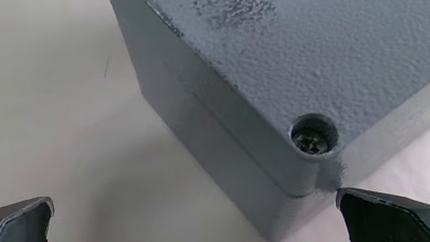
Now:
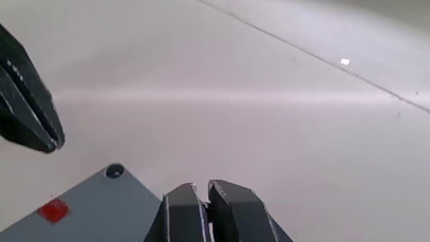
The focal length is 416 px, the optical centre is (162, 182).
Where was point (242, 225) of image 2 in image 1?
out of view
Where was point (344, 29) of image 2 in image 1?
out of view
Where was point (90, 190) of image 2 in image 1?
out of view
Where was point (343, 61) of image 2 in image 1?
out of view
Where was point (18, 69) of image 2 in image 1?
out of view
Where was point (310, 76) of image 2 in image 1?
out of view
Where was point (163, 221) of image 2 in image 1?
on the gripper
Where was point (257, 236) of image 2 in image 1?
on the gripper
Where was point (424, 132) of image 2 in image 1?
out of view
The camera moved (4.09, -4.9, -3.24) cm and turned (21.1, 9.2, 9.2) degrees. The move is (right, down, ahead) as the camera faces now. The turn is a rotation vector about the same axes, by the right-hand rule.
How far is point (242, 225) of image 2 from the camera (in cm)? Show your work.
Match in image 1: out of view, so can't triangulate
Estimated depth ≈ 7.2 cm
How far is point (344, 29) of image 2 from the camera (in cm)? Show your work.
Match in image 1: out of view, so can't triangulate
Estimated depth ≈ 31.5 cm
